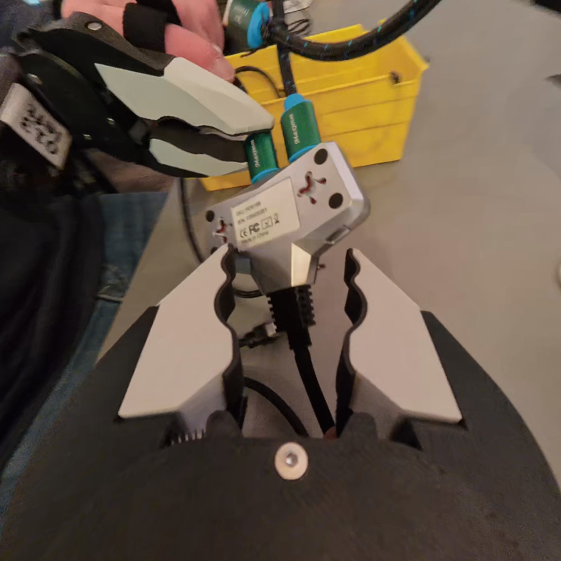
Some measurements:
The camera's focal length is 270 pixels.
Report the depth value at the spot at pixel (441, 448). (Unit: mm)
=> 55
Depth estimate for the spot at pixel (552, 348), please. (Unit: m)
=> 0.182
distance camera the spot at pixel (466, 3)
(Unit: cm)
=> 66.9
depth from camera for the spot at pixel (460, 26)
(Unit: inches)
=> 22.9
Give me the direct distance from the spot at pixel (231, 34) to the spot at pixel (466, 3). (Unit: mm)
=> 936
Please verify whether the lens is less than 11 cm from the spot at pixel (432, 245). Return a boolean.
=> false
